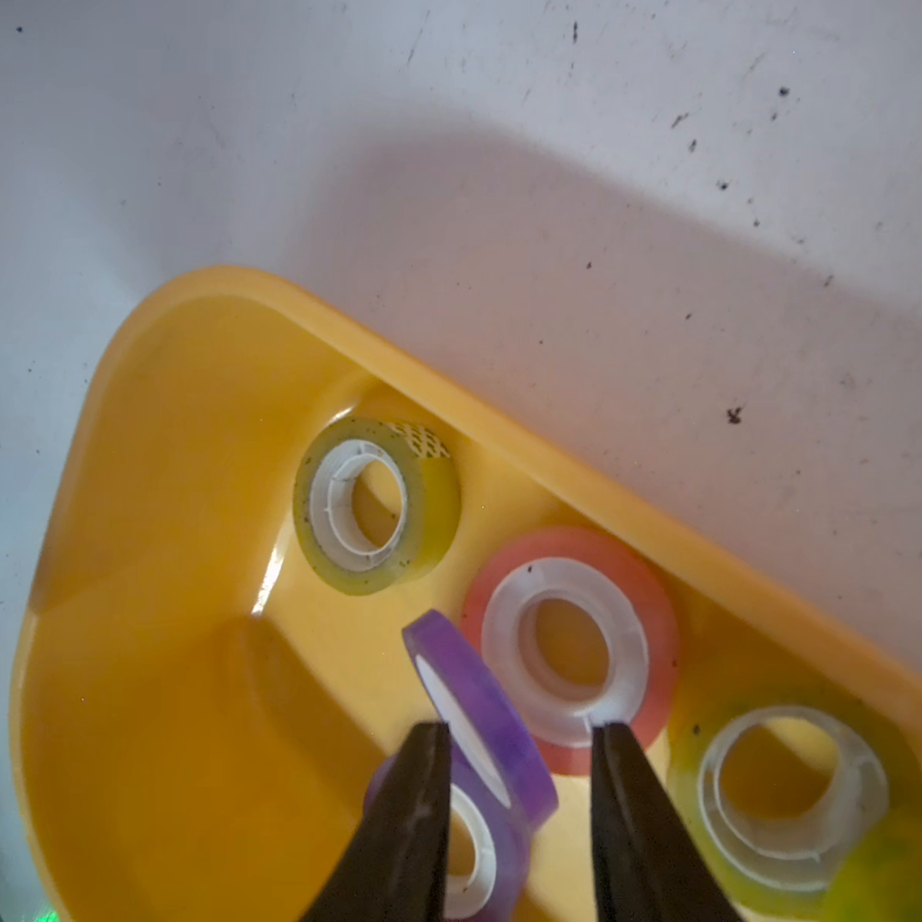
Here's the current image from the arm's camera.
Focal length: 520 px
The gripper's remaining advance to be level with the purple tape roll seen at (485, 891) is 17 millimetres.
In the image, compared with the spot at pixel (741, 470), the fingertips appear lower.
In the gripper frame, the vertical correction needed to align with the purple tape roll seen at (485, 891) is 79 millimetres down.
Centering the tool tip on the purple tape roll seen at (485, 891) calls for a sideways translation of 14 millimetres left.
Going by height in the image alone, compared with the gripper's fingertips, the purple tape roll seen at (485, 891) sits lower.
